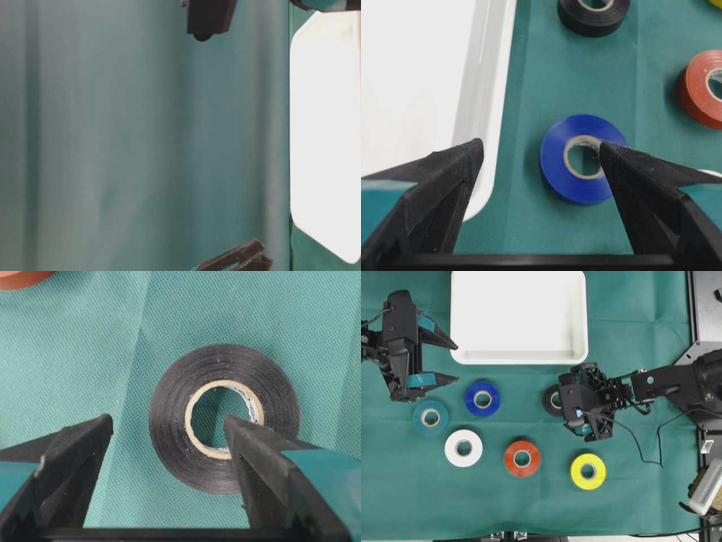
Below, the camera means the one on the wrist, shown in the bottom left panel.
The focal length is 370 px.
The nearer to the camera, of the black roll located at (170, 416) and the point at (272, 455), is the point at (272, 455).
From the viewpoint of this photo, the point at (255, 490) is 12 centimeters away.
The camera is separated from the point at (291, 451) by 10 centimeters.
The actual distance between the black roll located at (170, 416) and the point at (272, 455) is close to 8 centimeters.
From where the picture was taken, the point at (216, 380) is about 17 centimeters away.
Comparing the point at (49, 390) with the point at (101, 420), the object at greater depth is the point at (49, 390).
